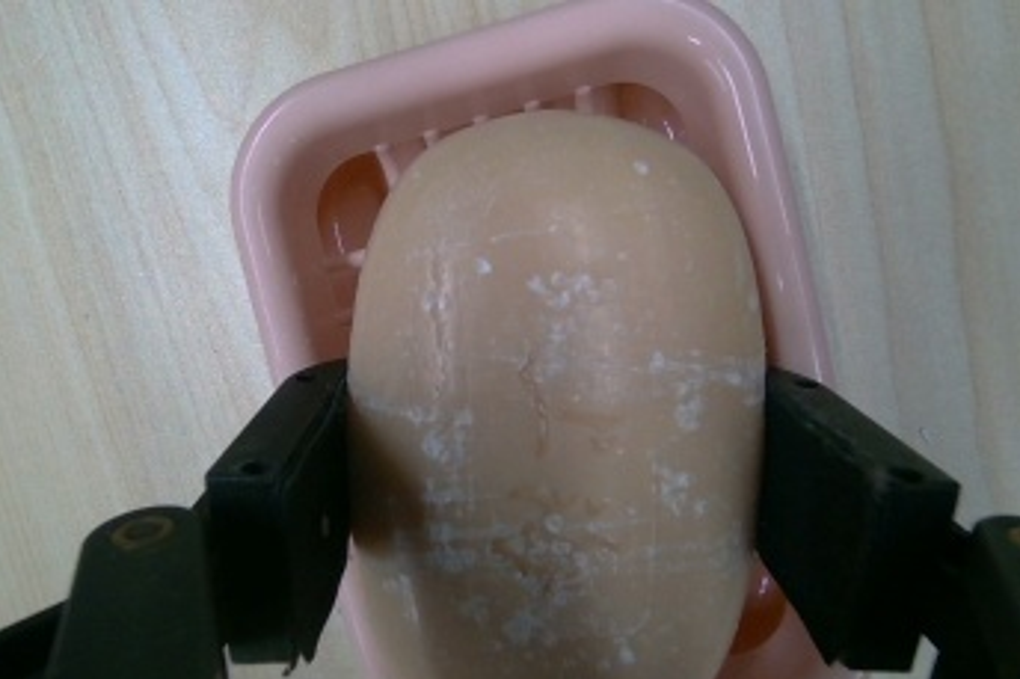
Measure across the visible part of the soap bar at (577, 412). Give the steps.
Actual size ~ 5.0 cm
Endpoints: (351, 412), (760, 412)
Size in pixels = 760 - 351 = 409 px
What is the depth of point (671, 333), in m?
0.073
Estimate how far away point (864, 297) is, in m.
0.127
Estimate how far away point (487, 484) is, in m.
0.073
